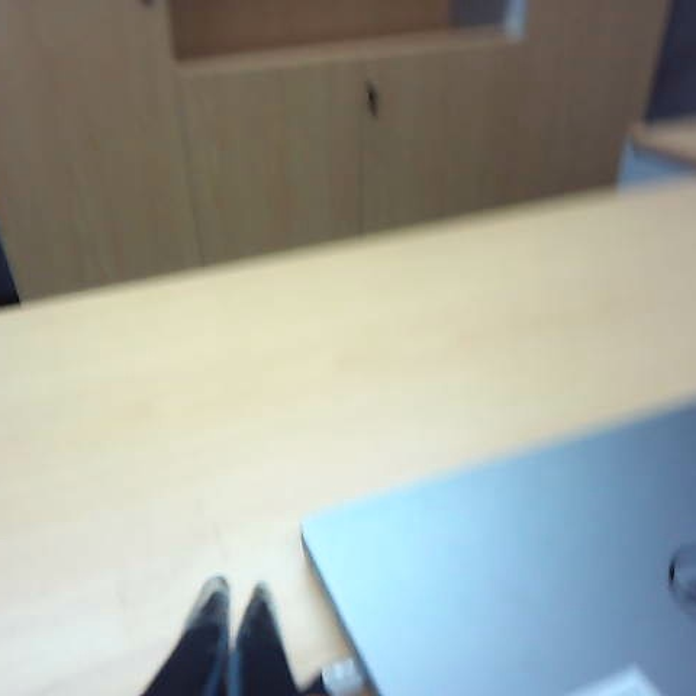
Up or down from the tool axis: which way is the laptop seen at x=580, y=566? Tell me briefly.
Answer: Go down.
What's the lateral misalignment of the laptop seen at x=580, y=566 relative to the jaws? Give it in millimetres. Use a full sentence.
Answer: In the left-right direction, the laptop seen at x=580, y=566 is displaced from the claw by 141mm to the right.
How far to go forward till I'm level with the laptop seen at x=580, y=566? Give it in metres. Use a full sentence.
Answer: The approach depth from the fingertips to the laptop seen at x=580, y=566 is about 0.160m.
